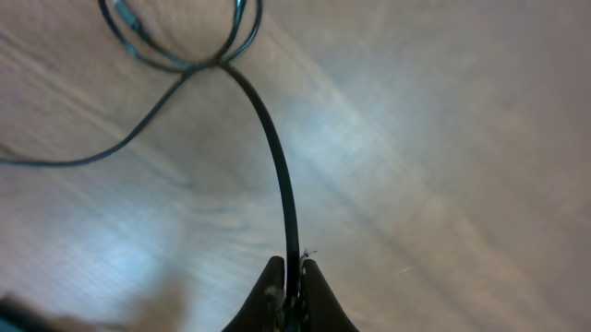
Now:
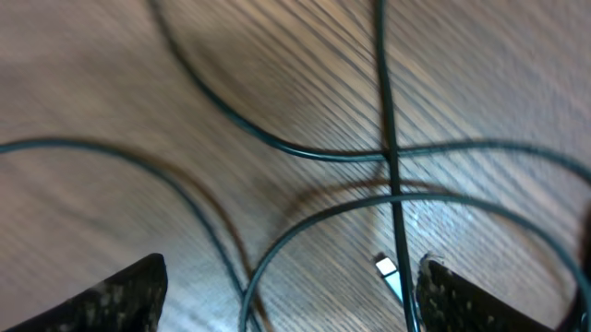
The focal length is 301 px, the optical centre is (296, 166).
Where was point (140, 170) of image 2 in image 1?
out of view
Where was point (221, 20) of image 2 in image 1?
out of view
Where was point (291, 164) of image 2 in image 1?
out of view
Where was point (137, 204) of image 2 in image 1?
out of view
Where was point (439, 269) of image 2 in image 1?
on the gripper
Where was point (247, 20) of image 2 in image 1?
out of view
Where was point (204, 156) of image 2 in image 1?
out of view
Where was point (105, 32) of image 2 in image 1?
out of view
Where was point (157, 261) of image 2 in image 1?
on the gripper
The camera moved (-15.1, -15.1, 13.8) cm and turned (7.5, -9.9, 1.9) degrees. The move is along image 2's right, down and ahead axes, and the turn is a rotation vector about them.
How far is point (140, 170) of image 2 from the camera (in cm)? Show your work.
In image 1: out of view, so can't triangulate
Depth by eye ≈ 15.4 cm
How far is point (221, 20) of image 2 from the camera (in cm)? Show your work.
In image 1: out of view, so can't triangulate
Depth by eye ≈ 15.1 cm
